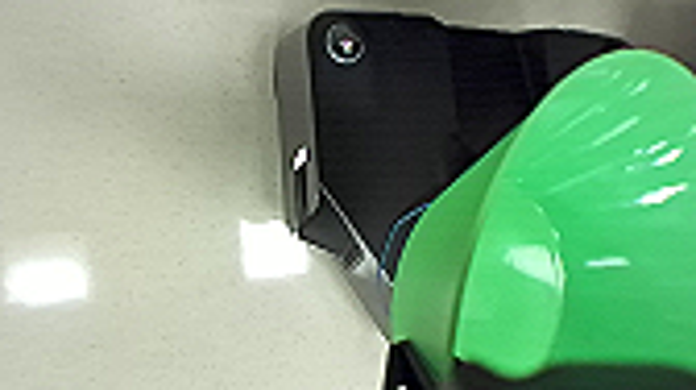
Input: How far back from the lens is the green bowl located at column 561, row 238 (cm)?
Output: Looks like 19.4 centimetres.
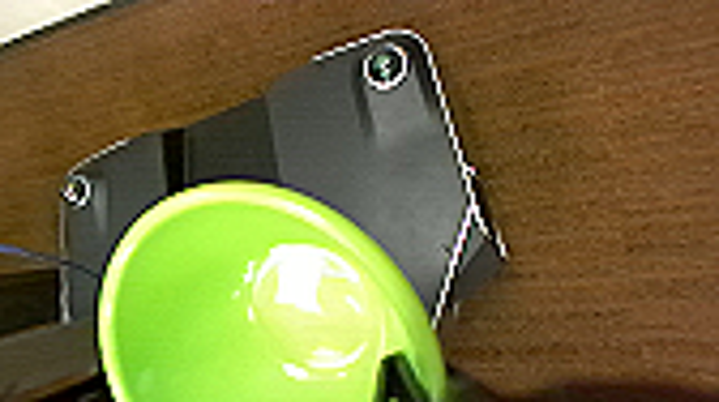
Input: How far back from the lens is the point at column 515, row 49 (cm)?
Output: Looks like 67.7 centimetres.
